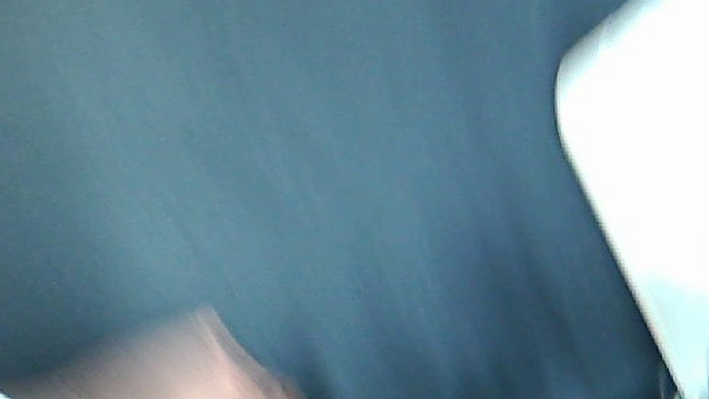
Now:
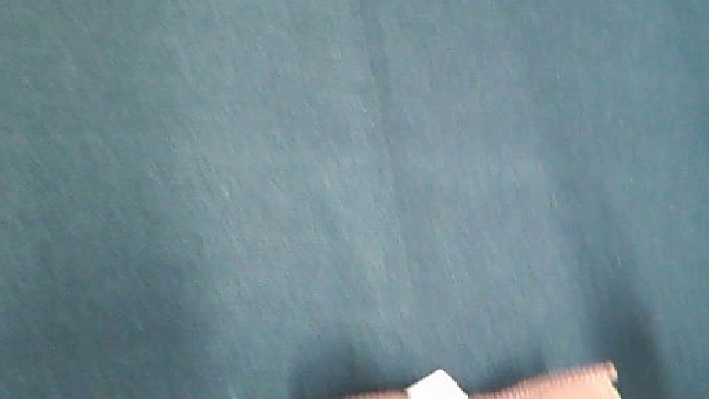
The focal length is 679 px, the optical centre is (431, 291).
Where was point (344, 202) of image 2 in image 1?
out of view
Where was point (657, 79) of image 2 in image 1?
[398, 41]
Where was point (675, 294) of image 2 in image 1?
[436, 281]
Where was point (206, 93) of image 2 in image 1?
out of view
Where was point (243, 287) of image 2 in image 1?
out of view
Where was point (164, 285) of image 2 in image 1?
out of view
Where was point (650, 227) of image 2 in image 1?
[398, 206]
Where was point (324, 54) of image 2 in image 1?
out of view
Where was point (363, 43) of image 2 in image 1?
out of view
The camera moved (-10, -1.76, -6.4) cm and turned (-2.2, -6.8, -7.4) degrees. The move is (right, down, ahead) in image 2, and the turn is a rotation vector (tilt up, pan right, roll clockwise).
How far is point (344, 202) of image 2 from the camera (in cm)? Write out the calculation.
Match in image 1: out of view, so can't triangulate
Depth by eye ≈ 30.1 cm
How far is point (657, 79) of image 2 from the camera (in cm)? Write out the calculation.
Match in image 1: (398, 41)
Lens distortion: small
Corrected for the turn = (398, 41) rotated by (2.2, 6.8, 7.4) degrees = (513, 13)
Disparity in x = 513 - 657 = -144 px
Pixels from centre = 513 - 431 = 82 px
Depth = (focal length × move right - pixels from centre × move ahead) / disparity = (679 × (-10) - 82 × (-6.4)) / (-144) = (-6790 - (-524.8)) / (-144) = -6265.2 / (-144) = 43.5 cm
